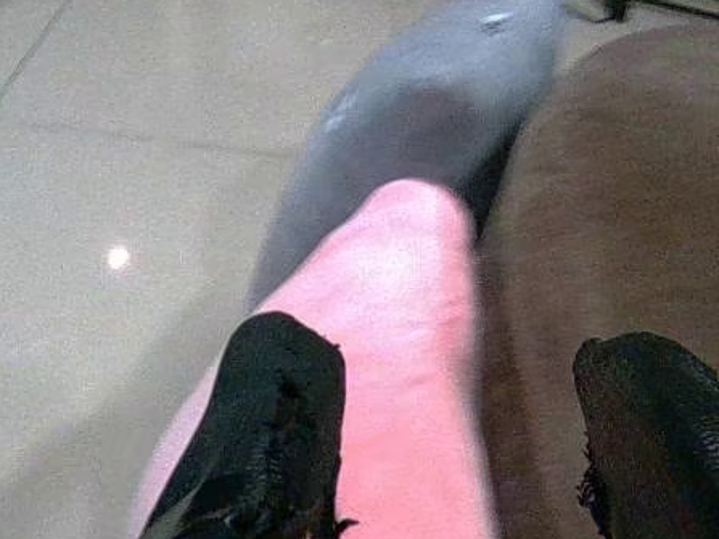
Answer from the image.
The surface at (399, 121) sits 37.9 cm from the camera.
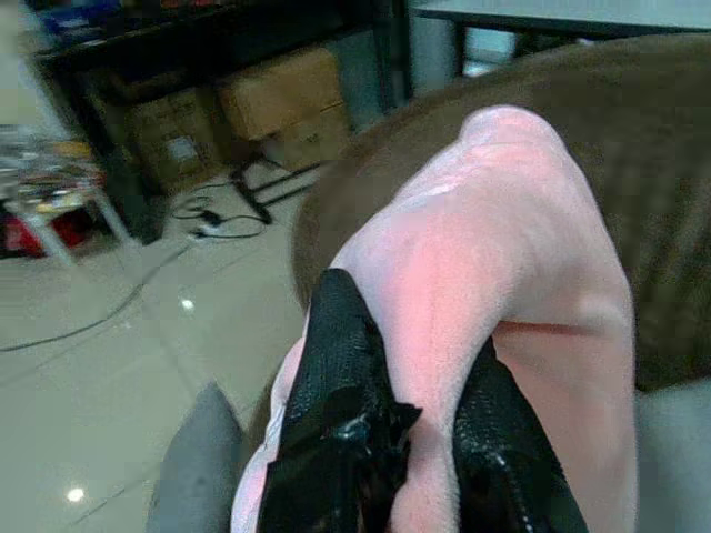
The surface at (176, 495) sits 57.5 cm from the camera.
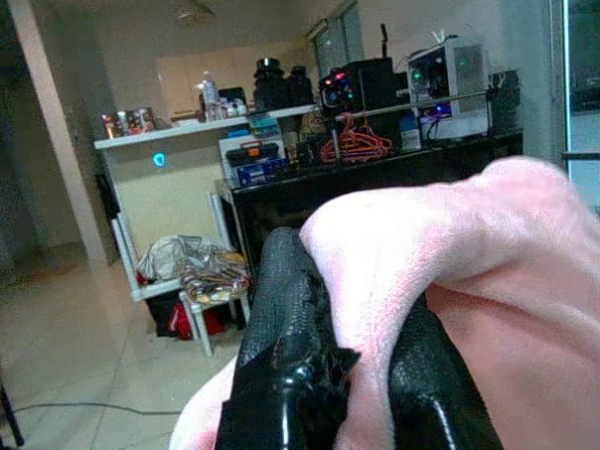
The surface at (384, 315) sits 6.2 cm from the camera.
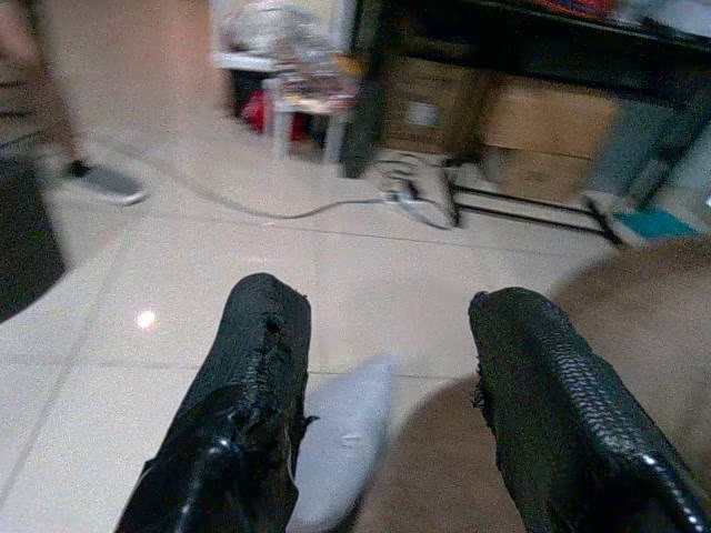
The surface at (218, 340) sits 7.2 cm from the camera.
